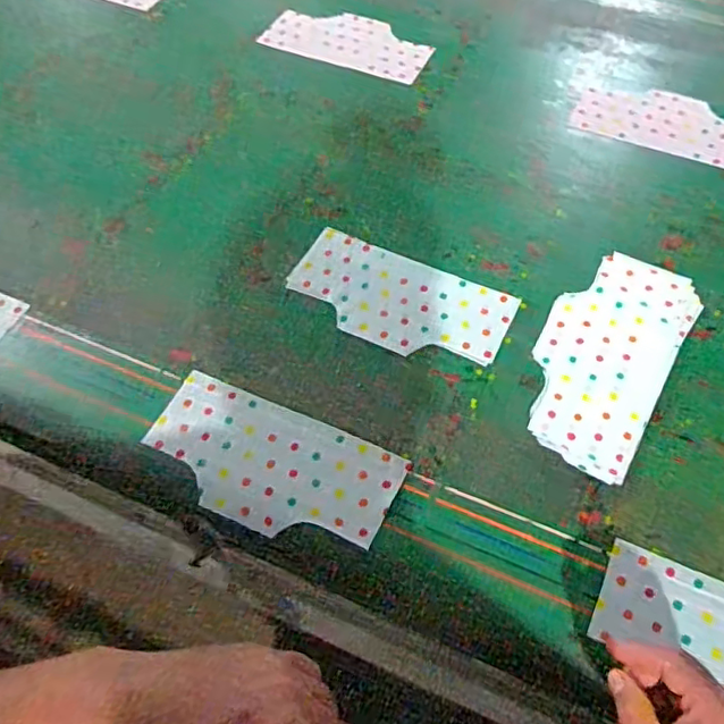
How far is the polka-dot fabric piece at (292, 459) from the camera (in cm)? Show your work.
Edge pixels: (156, 418), (385, 516)
Actual span ~ 27.6 cm
Apparent span = sqrt((385 - 156)**2 + (516 - 418)**2) = 249 px
Focal length ~ 660 px
Depth = focal length * actual span / apparent span = 660 * 27.6 / 249 = 73.2 cm
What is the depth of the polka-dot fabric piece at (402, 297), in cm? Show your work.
Edge pixels: (293, 266), (501, 343)
Actual span ~ 28.2 cm
Apparent span = sqrt((501 - 293)**2 + (343 - 266)**2) = 222 px
Depth = focal length * actual span / apparent span = 660 * 28.2 / 222 = 83.8 cm
